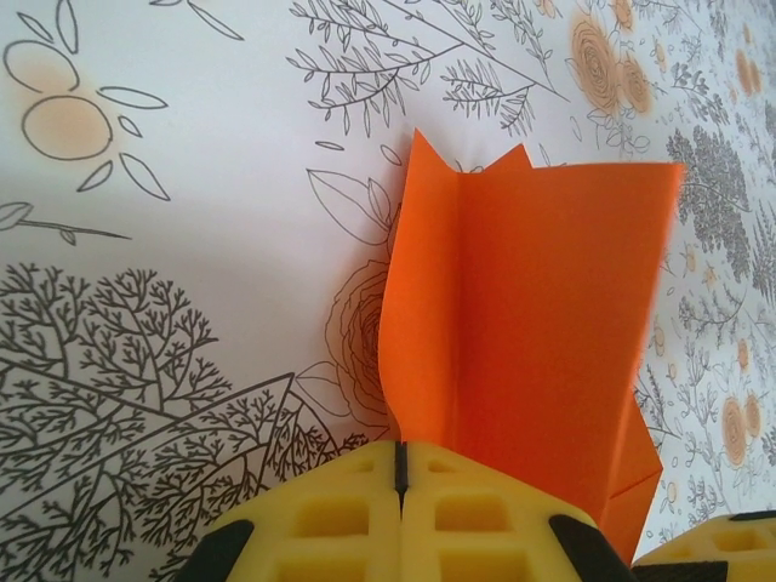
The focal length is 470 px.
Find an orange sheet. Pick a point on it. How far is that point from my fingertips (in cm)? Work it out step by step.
Where the fingertips would meet: pixel (401, 464), depth ≈ 9.4 cm
Orange sheet: pixel (524, 273), depth ≈ 11.7 cm
Ahead = object depth - fingertip depth = 11.7 - 9.4 = 2.3 cm
Right of the fingertips ≈ 3.1 cm
Down from the fingertips ≈ -3.9 cm
Total distance = √(ahead² + right² + down²) = √(2.3² + 3.1² + (-3.9)²) = 5.5 cm
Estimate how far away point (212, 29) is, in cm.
9.7
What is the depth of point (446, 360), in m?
0.125
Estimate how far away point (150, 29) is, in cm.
8.9
